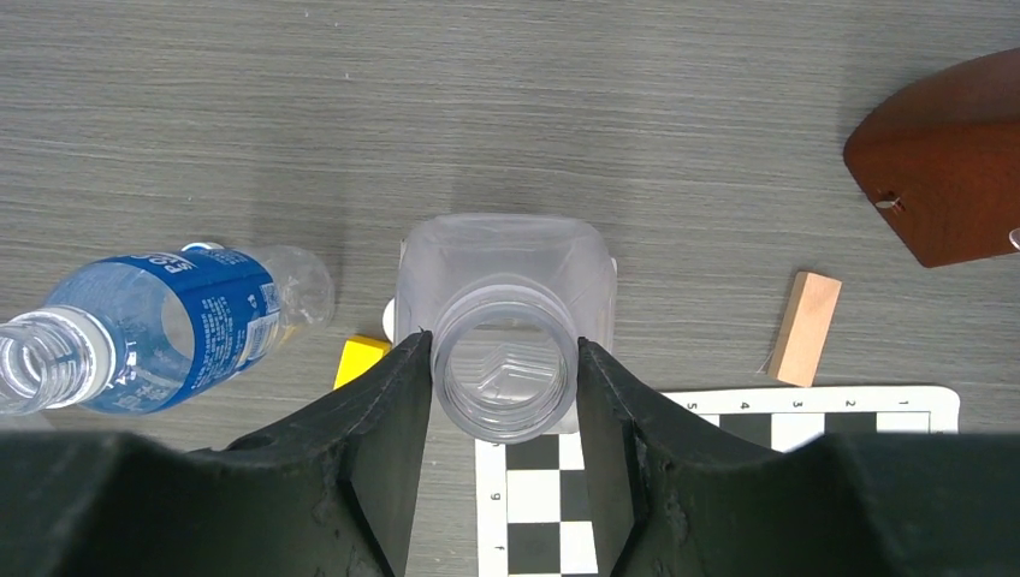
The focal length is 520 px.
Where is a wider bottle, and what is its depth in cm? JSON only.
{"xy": [158, 321], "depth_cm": 17.9}
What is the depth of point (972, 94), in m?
0.28
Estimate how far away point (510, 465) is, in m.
0.36
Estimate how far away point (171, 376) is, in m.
0.19
